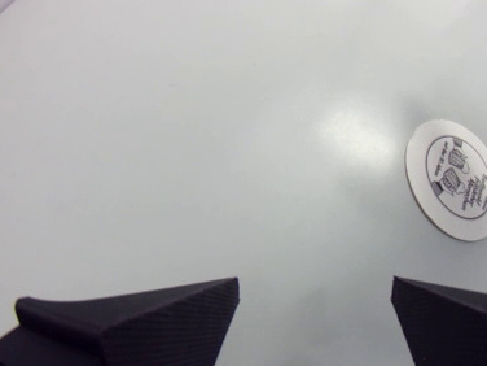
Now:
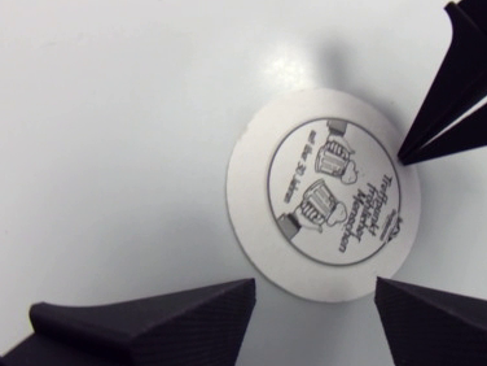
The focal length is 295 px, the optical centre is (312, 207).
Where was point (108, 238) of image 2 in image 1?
[217, 218]
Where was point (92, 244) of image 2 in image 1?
[204, 221]
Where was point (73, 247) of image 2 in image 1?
[188, 221]
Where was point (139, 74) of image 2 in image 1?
[244, 115]
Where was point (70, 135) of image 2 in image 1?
[193, 149]
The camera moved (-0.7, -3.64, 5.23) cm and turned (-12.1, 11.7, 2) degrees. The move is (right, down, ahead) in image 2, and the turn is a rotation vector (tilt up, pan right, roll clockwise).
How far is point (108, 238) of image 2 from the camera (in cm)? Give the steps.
Match in image 1: (217, 218)
Lens distortion: too large to triangulate
Depth by eye ~ 9.5 cm
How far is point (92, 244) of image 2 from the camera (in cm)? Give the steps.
Match in image 1: (204, 221)
Lens distortion: too large to triangulate
Depth by eye ~ 9.2 cm
